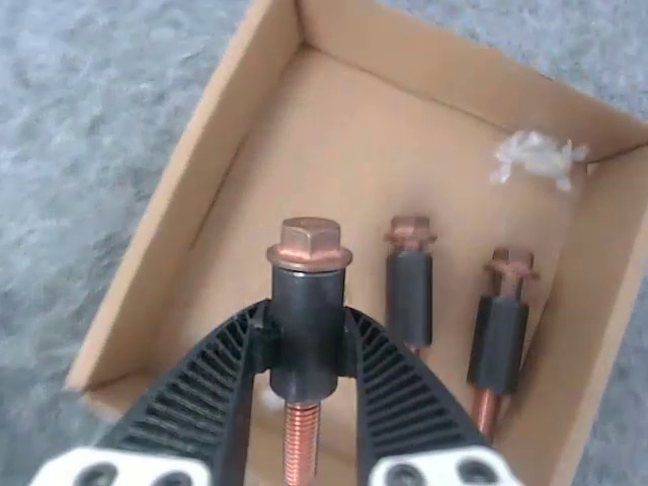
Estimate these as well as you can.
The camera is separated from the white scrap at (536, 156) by 0.19 metres.
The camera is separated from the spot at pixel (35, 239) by 0.20 metres.
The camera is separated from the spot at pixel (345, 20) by 0.19 metres.
